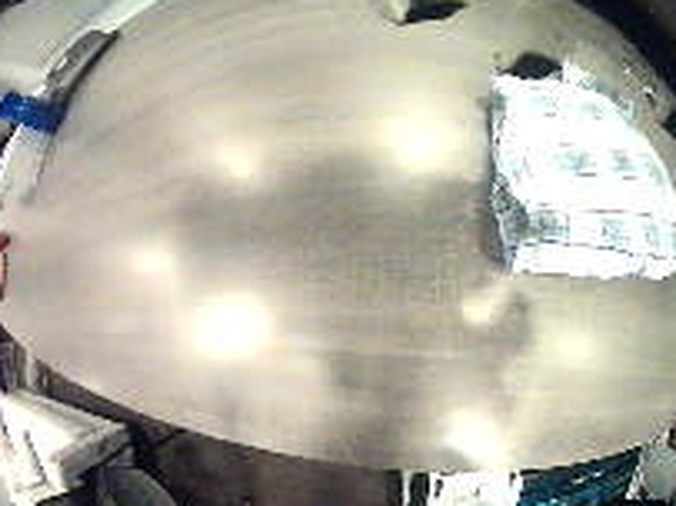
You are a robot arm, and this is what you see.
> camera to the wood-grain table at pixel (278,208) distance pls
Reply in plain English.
The wood-grain table at pixel (278,208) lies at roughly 22.0 centimeters from the camera.
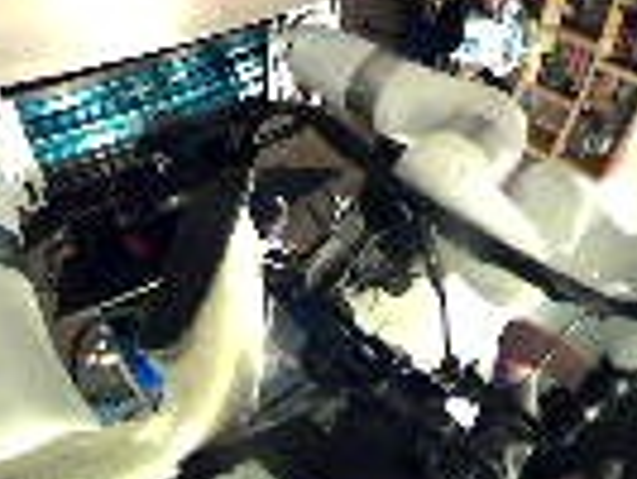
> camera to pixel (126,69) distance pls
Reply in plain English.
Pixel (126,69) lies at roughly 32.1 centimeters from the camera.
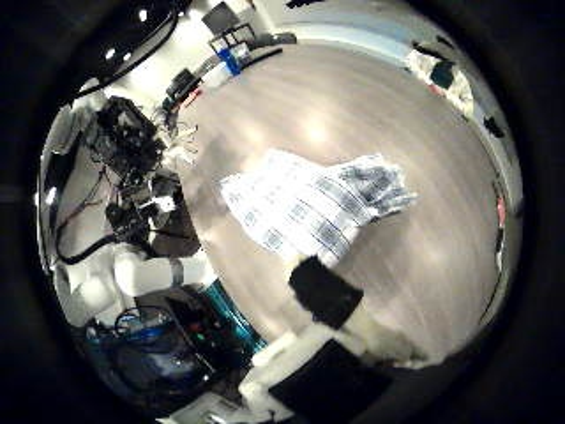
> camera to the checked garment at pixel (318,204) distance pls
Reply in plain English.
The checked garment at pixel (318,204) lies at roughly 21.8 centimeters from the camera.
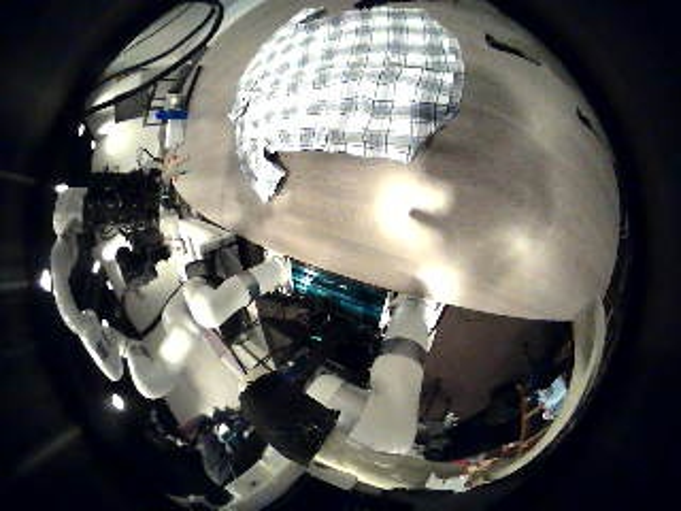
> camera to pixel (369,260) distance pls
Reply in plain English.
Pixel (369,260) lies at roughly 29.7 centimeters from the camera.
